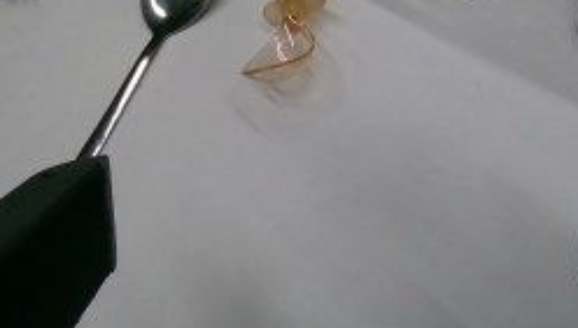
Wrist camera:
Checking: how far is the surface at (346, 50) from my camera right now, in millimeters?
199 mm from the camera.
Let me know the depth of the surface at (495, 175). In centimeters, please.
15.2 cm or so.
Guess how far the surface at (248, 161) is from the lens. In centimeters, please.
Estimated at 17.1 cm.
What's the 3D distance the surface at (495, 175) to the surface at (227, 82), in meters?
0.103 m or so.
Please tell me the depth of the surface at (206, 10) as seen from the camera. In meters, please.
The depth is 0.230 m.
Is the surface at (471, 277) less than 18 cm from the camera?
Yes
